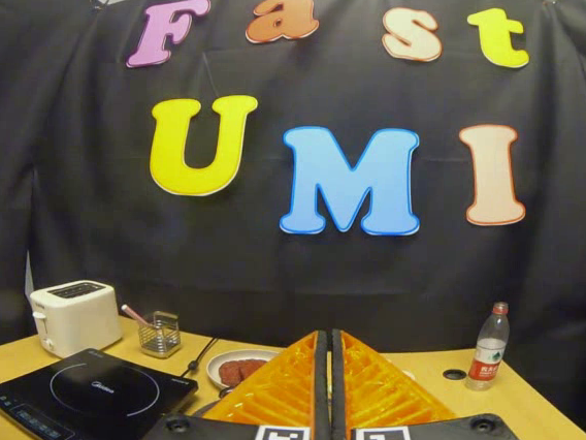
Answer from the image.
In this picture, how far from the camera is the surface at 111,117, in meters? about 0.916 meters
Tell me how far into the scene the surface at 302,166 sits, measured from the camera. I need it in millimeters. about 859 millimeters
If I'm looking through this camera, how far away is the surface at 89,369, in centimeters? about 46.0 centimeters
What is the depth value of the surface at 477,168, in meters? about 0.779 meters
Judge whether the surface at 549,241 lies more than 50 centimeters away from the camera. yes
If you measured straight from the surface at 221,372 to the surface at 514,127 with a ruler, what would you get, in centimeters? about 103.7 centimeters
